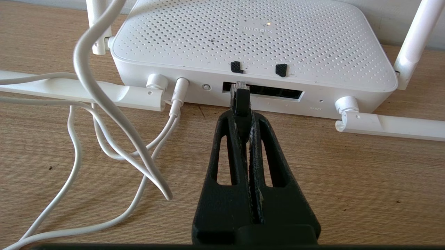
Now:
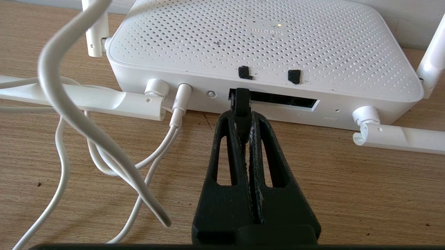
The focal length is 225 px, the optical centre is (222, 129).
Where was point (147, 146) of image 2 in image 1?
[147, 134]
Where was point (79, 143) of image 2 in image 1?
[85, 132]
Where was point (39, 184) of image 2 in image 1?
[50, 167]
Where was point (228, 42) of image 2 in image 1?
[222, 39]
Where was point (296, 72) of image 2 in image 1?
[283, 66]
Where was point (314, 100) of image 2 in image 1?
[300, 91]
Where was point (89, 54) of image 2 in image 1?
[93, 52]
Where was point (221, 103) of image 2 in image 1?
[216, 96]
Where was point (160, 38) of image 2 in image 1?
[159, 37]
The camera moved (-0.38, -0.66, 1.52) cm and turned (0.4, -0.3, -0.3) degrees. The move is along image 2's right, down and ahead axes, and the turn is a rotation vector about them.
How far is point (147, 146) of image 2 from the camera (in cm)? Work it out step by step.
Match in image 1: (147, 134)
Lens distortion: small
With the camera's turn undone = (147, 134) rotated by (-0.4, 0.3, 0.3) degrees = (148, 135)
Disparity in y = 135 − 146 = -11 px
Pixels from centre = 135 − 129 = 6 px
Depth = (focal length × move down − pixels from centre × move ahead) ÷ disparity = (225 × (-0.66) − 6 × 1.52) ÷ (-11) = (-148.5 − 9.12) ÷ (-11) = -157.62 ÷ (-11) = 14.3 cm
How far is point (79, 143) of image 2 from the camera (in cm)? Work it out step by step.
Match in image 1: (85, 132)
Lens distortion: small
With the camera's turn undone = (85, 132) rotated by (-0.4, 0.3, 0.3) degrees = (87, 133)
Disparity in y = 133 − 143 = -10 px
Pixels from centre = 133 − 129 = 4 px
Depth = (focal length × move down − pixels from centre × move ahead) ÷ disparity = (225 × (-0.66) − 4 × 1.52) ÷ (-10) = (-148.5 − 6.08) ÷ (-10) = -154.58 ÷ (-10) = 15.5 cm
